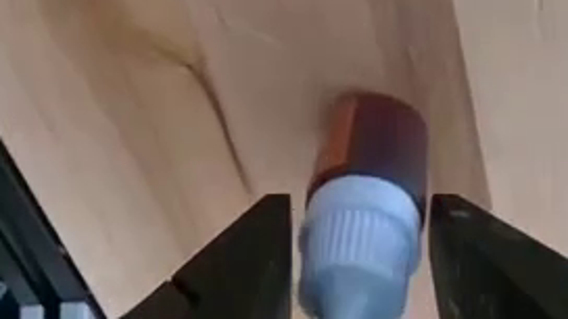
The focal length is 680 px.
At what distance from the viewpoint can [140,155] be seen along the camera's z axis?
0.452 feet

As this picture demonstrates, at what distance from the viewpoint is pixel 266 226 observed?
0.303ft

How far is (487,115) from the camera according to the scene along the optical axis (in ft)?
0.39

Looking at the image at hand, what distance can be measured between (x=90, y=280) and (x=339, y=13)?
92 millimetres

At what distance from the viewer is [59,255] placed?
160 millimetres

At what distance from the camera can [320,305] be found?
0.10m

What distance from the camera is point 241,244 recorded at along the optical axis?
0.281ft

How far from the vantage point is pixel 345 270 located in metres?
0.09

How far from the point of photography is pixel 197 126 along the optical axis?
0.13 meters

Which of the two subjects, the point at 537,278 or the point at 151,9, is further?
the point at 151,9

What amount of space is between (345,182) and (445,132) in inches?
1.18

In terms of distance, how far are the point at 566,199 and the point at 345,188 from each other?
0.164 ft

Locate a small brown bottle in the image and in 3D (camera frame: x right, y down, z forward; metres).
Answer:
[366,197], at (0.012, 0.005, 0.098)

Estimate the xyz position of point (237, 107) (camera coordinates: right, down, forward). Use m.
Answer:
(-0.009, -0.010, 0.127)

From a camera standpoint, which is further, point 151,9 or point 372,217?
point 151,9

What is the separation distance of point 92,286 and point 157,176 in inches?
1.62

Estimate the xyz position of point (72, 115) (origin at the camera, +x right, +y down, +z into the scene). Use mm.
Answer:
(-42, -9, 135)

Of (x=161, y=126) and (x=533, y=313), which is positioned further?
(x=161, y=126)
